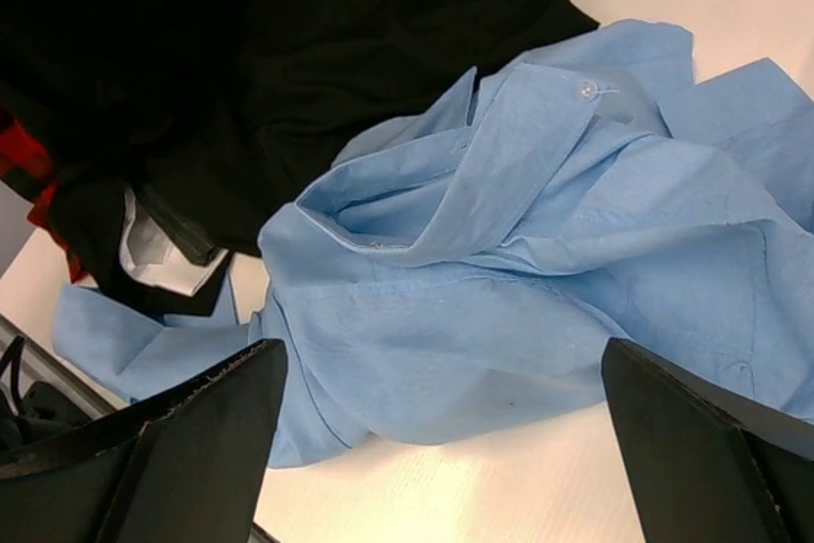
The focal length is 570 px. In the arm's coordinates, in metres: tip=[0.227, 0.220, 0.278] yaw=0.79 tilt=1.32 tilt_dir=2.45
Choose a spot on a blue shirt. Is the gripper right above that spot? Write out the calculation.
Blue shirt: at (592, 196)
Going straight down, the gripper lands at: (581, 464)
Offset right in the image: about 0.037 m
Offset up in the image: about 0.110 m
Image right, in the arm's axes = (cos(yaw), sin(yaw)) = (cos(0.79), sin(0.79)) = (0.704, 0.710)
Image up, in the arm's axes = (-sin(yaw), cos(yaw)) = (-0.710, 0.704)
Move = offset right * image right + offset up * image up = 0.037 * (0.704, 0.710) + 0.110 * (-0.710, 0.704) = (-0.052, 0.104) m
New position = tip + move = (0.227, 0.220) + (-0.052, 0.104) = (0.175, 0.324) m
Distance to move = sqrt((-0.052)^2 + 0.104^2) = 0.116 m
Lined up (within 0.02 m)? 0.116 >= 0.02, so no
